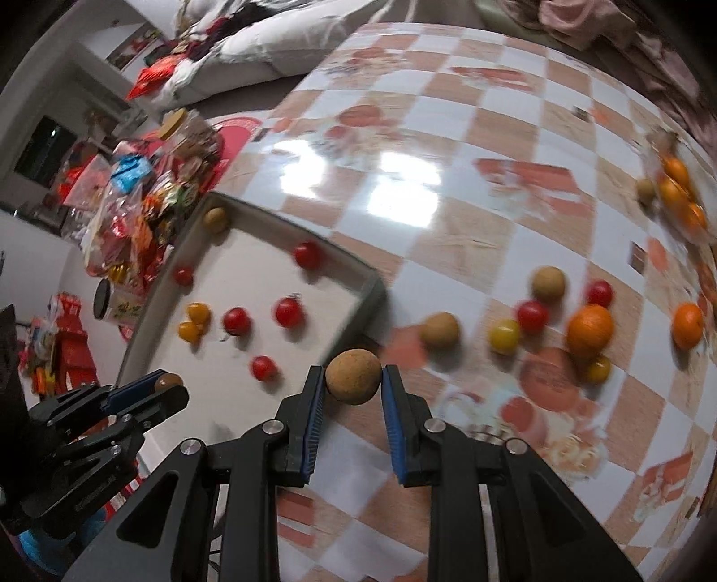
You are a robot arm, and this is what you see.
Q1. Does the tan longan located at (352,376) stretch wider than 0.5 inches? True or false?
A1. True.

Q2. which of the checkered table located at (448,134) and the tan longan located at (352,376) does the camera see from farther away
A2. It's the checkered table.

